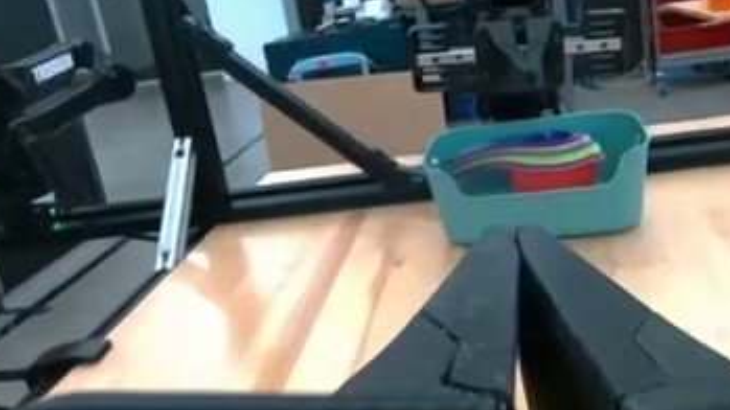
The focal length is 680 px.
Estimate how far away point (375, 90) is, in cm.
225.1
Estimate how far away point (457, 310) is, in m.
0.075
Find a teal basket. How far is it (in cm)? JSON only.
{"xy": [599, 208], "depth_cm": 56.6}
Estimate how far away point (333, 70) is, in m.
2.501
